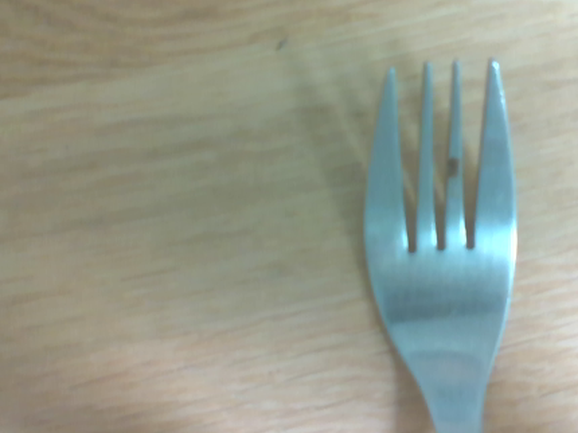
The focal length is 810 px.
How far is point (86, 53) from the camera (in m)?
0.154
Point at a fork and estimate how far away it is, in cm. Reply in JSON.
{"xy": [441, 292], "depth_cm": 14.9}
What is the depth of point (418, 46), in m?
0.154
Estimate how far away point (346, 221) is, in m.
0.153
